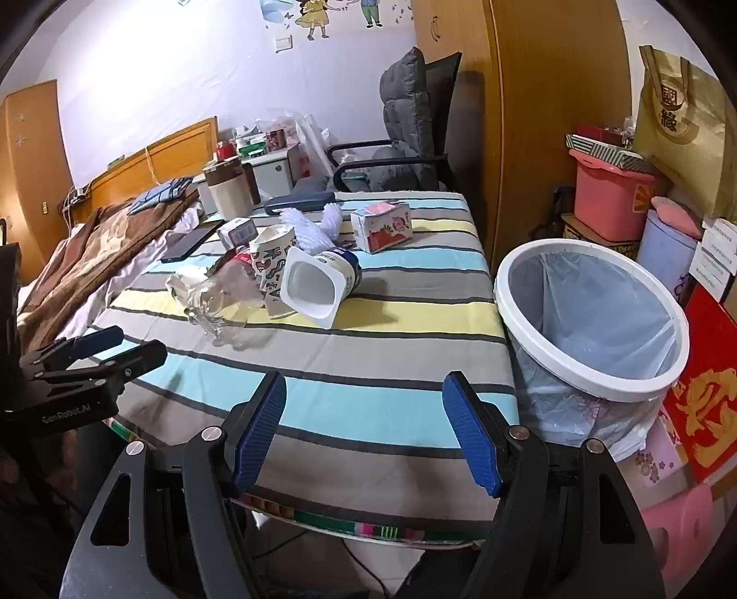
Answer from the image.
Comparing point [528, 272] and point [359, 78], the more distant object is point [359, 78].
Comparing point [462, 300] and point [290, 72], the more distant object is point [290, 72].
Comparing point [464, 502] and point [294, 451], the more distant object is point [294, 451].
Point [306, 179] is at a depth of 0.94 m.
